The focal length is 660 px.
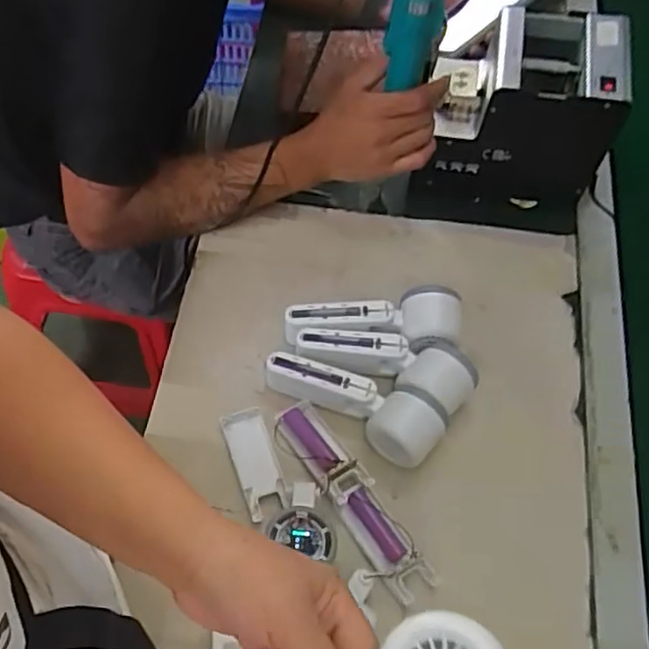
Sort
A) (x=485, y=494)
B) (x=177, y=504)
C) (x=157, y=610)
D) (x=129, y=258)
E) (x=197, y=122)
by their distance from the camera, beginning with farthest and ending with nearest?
(x=197, y=122), (x=129, y=258), (x=485, y=494), (x=157, y=610), (x=177, y=504)

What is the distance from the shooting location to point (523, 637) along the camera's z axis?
1.773 feet

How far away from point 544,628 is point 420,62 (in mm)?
515

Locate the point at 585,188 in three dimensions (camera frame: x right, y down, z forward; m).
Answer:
(0.270, -0.140, 0.757)

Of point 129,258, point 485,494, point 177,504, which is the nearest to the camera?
point 177,504

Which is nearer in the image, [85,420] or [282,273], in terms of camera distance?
[85,420]

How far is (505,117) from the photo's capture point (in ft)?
2.263

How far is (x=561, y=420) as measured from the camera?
631mm

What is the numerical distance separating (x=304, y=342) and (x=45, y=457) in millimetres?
338

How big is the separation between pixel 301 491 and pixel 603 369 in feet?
1.081

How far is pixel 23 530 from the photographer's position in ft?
1.205

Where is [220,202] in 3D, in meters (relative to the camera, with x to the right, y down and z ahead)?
(-0.114, -0.128, 0.705)

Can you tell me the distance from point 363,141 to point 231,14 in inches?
36.54

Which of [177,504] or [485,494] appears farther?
[485,494]

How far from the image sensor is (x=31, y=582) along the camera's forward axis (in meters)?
0.356

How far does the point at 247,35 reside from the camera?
162.3cm

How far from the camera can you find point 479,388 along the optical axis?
639 mm

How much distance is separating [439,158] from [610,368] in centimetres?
27.5

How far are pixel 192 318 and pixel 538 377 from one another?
34.4 cm

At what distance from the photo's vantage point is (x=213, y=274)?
0.712 metres

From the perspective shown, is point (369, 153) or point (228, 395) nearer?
point (228, 395)

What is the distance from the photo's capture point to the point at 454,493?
600mm

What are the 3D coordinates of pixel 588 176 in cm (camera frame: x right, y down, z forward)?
(26.6, -14.9, 73.9)
